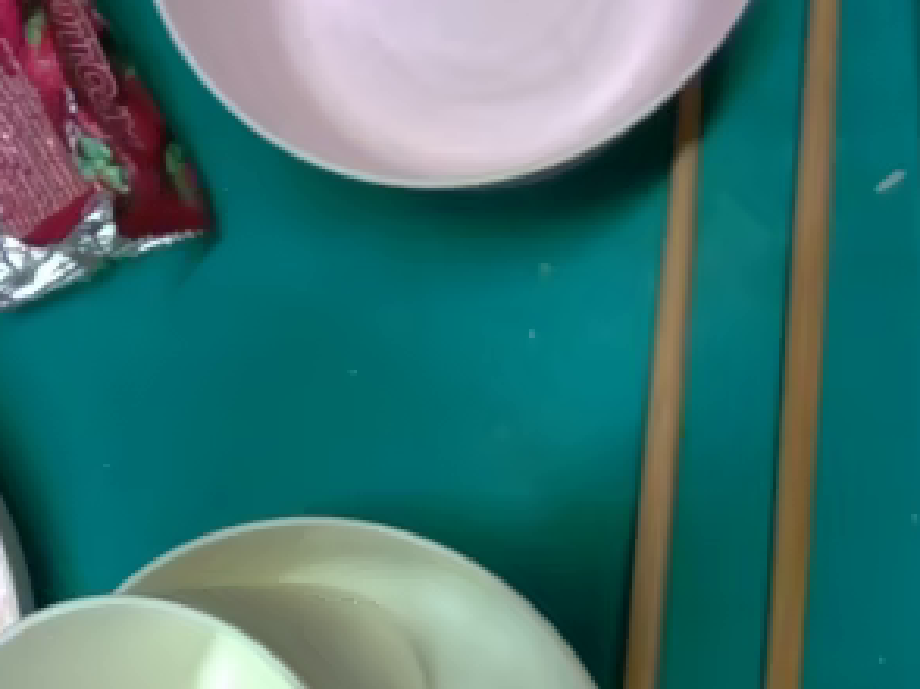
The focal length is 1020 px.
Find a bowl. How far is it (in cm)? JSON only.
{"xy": [433, 61], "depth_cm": 21.0}
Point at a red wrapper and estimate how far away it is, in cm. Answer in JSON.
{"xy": [51, 161], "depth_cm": 20.6}
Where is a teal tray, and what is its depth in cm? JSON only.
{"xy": [370, 358], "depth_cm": 23.2}
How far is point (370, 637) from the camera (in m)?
0.205
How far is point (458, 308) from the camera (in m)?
0.228
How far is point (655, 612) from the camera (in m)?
0.220
